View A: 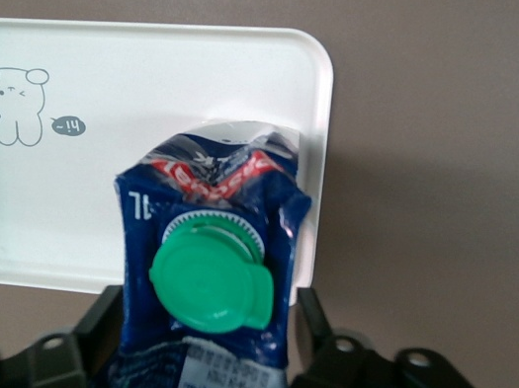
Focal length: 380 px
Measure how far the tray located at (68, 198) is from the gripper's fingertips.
8in
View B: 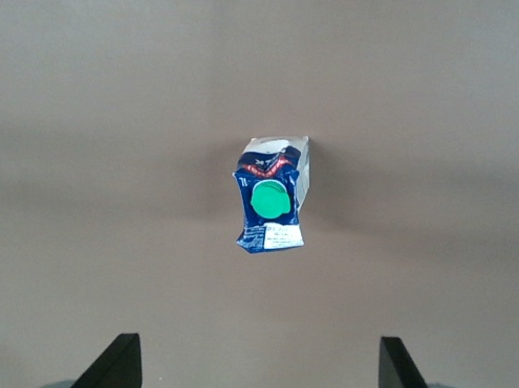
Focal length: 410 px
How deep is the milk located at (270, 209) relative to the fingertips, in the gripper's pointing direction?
8in
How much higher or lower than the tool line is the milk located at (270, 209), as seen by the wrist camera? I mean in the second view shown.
up: 1in
